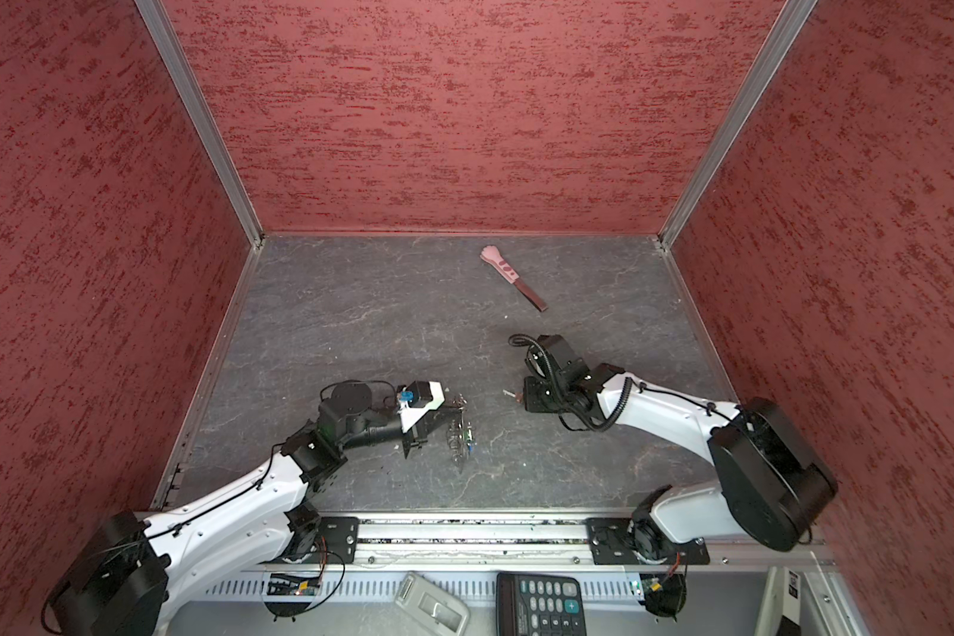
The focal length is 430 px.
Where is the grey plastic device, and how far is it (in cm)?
(440, 610), 68.1 cm
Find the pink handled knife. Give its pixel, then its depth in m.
(490, 254), 1.155 m
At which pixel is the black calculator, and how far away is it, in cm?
(526, 604), 67.6 cm
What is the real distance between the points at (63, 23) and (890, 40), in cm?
124.7
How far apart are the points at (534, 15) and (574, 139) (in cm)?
30.7
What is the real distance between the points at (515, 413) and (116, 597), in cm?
67.9
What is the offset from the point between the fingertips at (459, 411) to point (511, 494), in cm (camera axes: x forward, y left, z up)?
8.1, -10.1, -18.1
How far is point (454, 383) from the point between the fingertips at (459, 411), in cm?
22.4
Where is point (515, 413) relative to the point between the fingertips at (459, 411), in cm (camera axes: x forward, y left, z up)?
18.4, -12.4, -6.1
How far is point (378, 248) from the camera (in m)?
1.212
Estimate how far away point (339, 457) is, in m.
0.622
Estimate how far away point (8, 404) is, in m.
0.557
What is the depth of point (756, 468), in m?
0.438
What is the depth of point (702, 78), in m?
0.924
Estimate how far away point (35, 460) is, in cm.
59.4
